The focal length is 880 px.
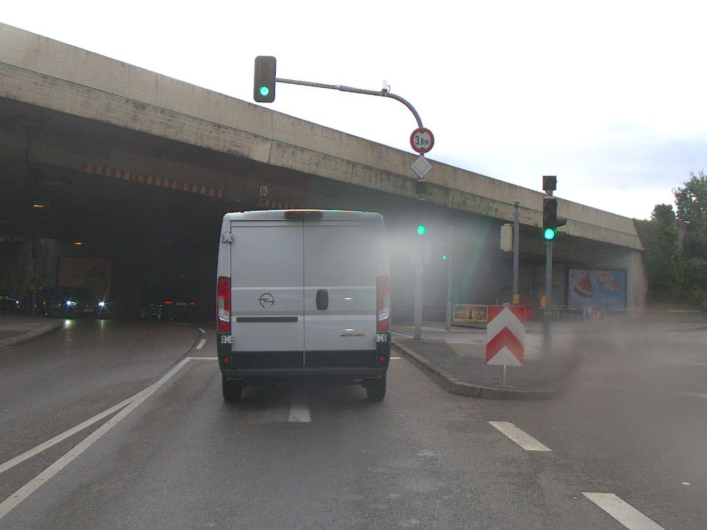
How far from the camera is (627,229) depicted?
55.1 m

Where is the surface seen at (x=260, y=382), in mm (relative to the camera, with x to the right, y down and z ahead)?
(-1062, 1283, 10070)

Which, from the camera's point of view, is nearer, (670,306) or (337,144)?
(337,144)

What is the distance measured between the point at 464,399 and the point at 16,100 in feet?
51.4

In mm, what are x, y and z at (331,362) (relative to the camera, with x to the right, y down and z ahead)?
(-247, 1032, 9823)

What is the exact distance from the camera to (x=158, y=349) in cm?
1825

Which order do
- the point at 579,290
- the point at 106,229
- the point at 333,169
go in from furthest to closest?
the point at 579,290 → the point at 106,229 → the point at 333,169

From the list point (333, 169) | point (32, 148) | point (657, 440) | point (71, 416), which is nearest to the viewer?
point (657, 440)

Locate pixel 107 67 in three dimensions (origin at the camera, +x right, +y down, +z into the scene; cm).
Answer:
(-680, -522, 2430)

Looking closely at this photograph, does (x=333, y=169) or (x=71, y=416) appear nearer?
(x=71, y=416)

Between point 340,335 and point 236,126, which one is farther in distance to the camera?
point 236,126

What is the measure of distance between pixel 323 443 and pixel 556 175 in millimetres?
10889

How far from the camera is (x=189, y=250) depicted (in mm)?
58120

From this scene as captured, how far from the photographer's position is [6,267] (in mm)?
61495

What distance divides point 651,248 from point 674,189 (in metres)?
9.22

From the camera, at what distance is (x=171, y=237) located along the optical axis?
4938cm

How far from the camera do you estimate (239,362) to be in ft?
31.7

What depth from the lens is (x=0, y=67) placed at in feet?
71.2

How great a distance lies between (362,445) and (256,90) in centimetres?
1439

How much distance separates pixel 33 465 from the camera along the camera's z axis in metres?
6.85

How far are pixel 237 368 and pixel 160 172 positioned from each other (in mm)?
20410

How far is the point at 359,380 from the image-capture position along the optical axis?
389 inches

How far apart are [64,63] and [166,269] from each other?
3550 centimetres
